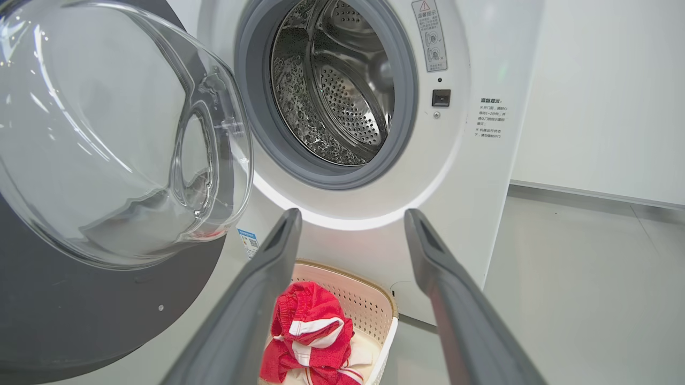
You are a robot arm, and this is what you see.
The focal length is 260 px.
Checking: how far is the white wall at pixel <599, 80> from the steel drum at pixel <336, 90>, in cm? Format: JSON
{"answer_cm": 69.0}

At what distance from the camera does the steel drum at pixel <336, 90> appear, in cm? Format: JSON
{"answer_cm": 78.6}

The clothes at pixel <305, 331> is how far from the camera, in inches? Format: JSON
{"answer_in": 16.4}

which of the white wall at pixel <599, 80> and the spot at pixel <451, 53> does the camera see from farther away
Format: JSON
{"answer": "white wall at pixel <599, 80>"}

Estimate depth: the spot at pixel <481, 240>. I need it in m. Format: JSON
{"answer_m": 0.382}

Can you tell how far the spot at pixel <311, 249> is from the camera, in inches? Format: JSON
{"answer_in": 22.3}

